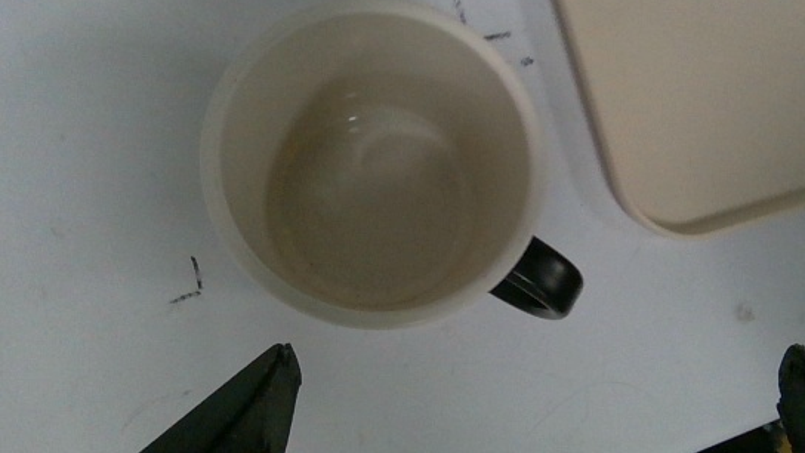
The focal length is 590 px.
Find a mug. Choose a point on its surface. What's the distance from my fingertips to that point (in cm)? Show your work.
Where the fingertips would meet: pixel (524, 349), depth: about 10.2 cm
Mug: pixel (373, 160), depth: about 25.0 cm
Forward = object depth - fingertip depth = 25.0 - 10.2 = 14.8 cm
Right of the fingertips: about -5.1 cm
Down from the fingertips: about -4.8 cm
Total distance = sqrt(forward^2 + right^2 + down^2) = sqrt(14.8^2 + (-5.1)^2 + (-4.8)^2) = 16.4 cm
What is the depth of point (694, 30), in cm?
28.9
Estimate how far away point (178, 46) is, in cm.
24.3
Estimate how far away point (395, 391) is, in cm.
24.4
